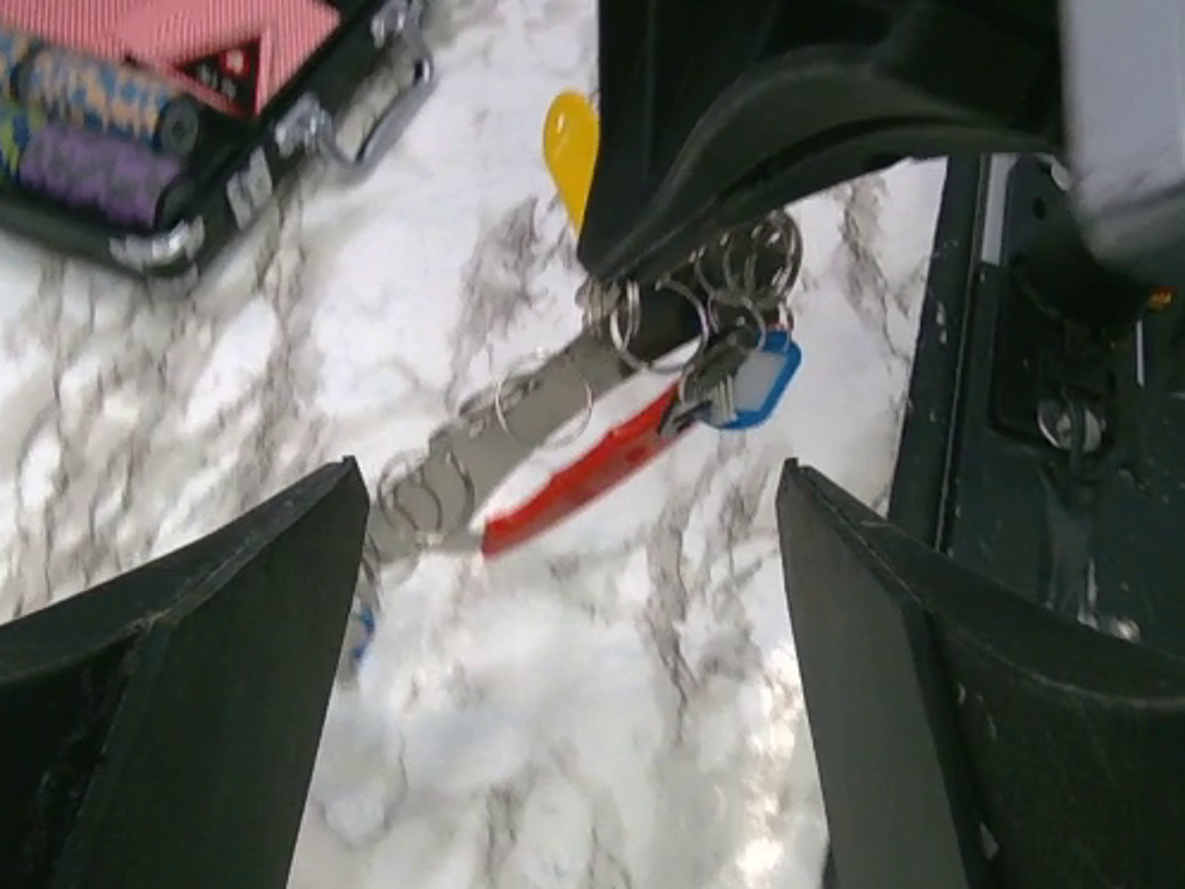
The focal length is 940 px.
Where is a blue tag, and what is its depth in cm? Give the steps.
Position in the image: (771, 368)
Edge pixels: (734, 430), (788, 334)
Size in the image = √((788 − 734)² + (430 − 334)²) = 110 px
True size ≈ 2.9 cm
Distance from the camera = focal length × true size / size in the image = 940 × 2.9 / 110 = 24.8 cm
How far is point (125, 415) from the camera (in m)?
0.386
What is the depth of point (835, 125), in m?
0.146
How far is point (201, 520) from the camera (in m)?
0.365
